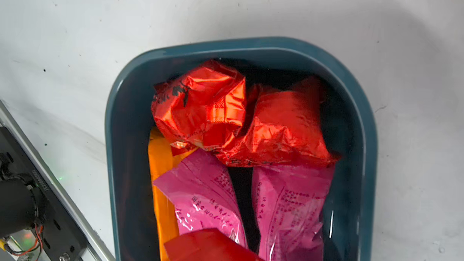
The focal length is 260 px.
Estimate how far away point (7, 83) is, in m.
0.325
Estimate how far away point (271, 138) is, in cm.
14.1
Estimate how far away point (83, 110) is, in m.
0.272
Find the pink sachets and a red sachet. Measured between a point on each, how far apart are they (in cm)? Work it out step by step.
Pink sachets: at (293, 209), depth ≈ 15.3 cm
Red sachet: at (199, 103), depth ≈ 14.7 cm
Offset across the image ≈ 8.1 cm
Depth offset = 15.3 - 14.7 = 0.6 cm
Straight-line distance = sqrt(offset across the image^2 + depth offset^2) = sqrt(8.1^2 + 0.6^2) = 8.1 cm
